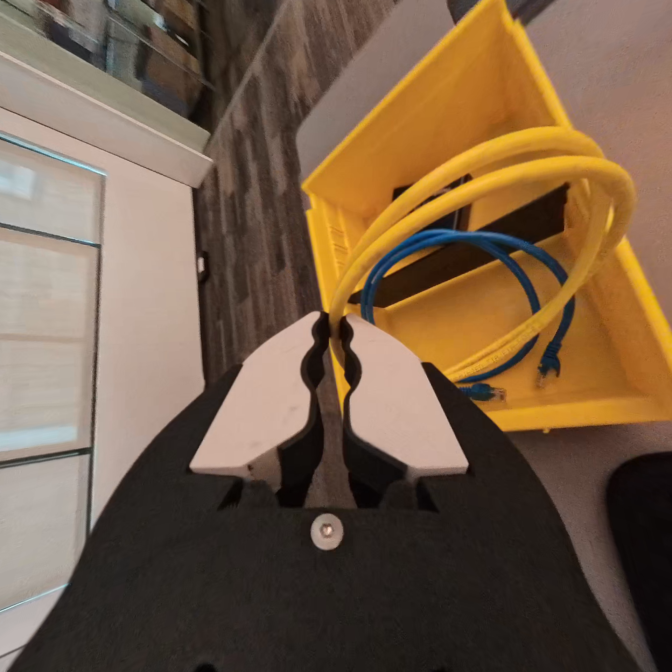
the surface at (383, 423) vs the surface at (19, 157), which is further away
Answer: The surface at (19, 157)
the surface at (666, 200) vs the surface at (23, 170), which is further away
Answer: The surface at (23, 170)
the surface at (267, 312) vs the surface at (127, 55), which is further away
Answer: The surface at (127, 55)
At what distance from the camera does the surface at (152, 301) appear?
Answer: 234 cm
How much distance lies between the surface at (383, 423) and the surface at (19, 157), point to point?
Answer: 335 cm
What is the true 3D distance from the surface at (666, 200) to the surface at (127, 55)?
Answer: 395 cm
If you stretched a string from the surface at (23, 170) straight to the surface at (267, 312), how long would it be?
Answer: 211 cm
